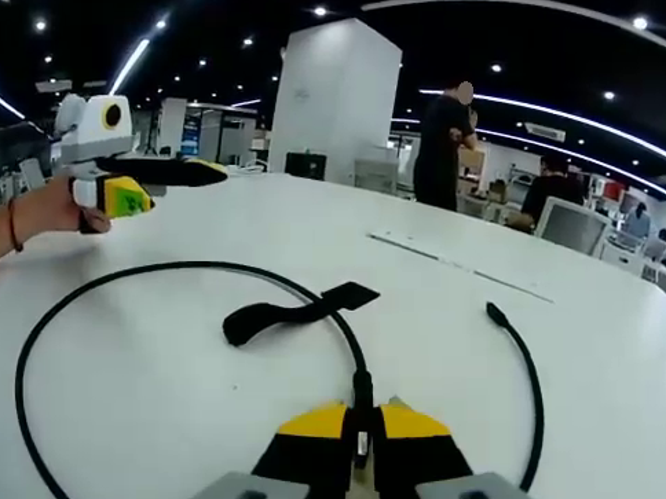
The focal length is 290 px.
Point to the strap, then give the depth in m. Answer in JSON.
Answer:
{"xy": [295, 315], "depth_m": 0.190}

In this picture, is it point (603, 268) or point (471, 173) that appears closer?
point (603, 268)

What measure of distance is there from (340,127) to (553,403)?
2.902 metres

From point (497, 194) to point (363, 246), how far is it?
2.270 m

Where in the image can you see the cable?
(124, 275)

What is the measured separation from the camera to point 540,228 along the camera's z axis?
121.7 centimetres

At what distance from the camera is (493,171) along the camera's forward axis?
5.240m

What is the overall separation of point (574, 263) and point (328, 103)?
271.5cm

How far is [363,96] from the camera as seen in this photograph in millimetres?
2779

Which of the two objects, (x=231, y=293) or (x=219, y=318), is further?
(x=231, y=293)

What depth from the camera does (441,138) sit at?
1.685 metres

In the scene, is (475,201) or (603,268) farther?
(475,201)

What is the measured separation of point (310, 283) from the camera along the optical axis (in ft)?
0.851

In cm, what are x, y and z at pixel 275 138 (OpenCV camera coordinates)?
(-68.5, -130.5, 318.6)

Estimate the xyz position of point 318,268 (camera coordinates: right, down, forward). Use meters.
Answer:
(-0.015, 0.020, 0.298)

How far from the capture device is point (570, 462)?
0.077 m

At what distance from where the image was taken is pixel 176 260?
0.888 ft

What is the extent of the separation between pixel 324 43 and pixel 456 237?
10.102 feet

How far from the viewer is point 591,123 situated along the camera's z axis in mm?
2888
